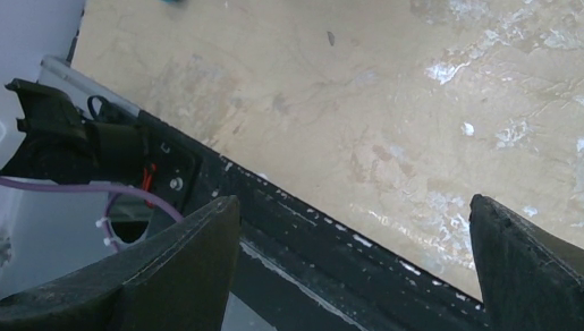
camera to the point at 433,322 distance pls
Use centimetres. A rough figure will do. Just the number.
Answer: 34
Work out how much farther the point at 240,116 lies from the camera than the point at 429,325 does. Use centimetres. A rough figure will do. Just the number.
Answer: 14
Which object, the point at 230,226 or the point at 352,204, has more distance to the camera?
Answer: point at 352,204
Check whether the distance from the camera to the point at 395,160 is below 20 cm.
Answer: No.
Estimate depth: the point at 218,220. Use centimetres. A rough figure will do. Just the number.
Answer: 13
how far between the point at 429,325 and the point at 352,204
Use centimetres. A rough figure will do. Just the number.
Answer: 11
